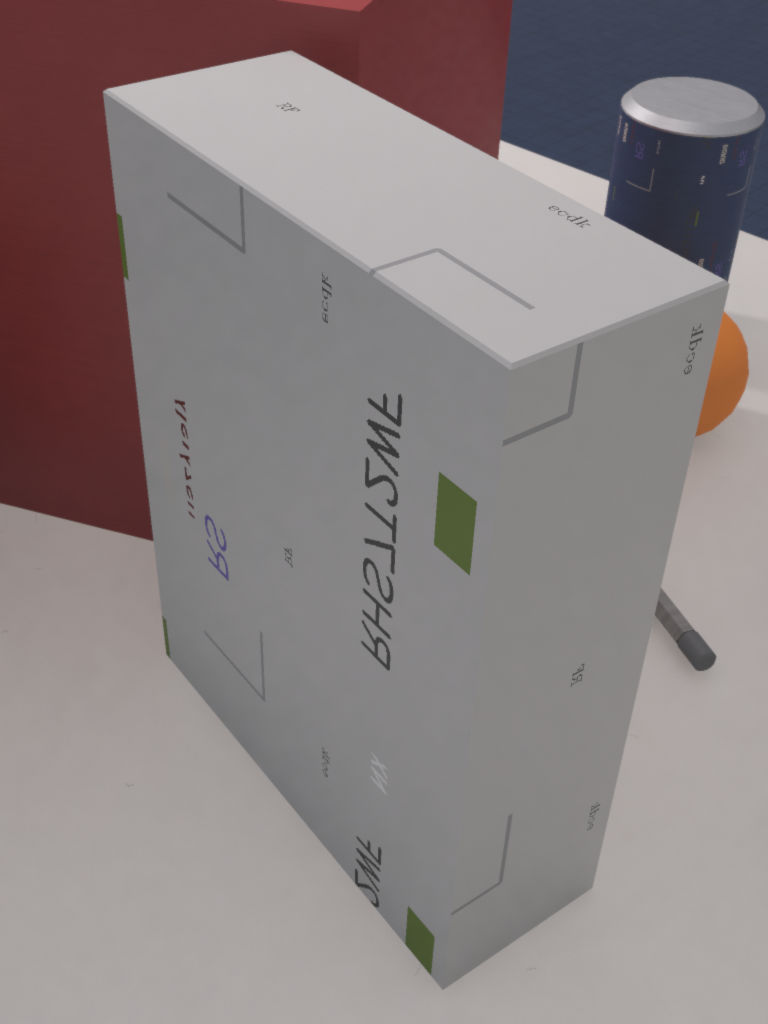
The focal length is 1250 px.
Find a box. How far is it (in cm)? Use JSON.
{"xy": [404, 477], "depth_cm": 27.0}
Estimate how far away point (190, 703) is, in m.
0.439
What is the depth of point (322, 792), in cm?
37.8
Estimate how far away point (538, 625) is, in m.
0.280
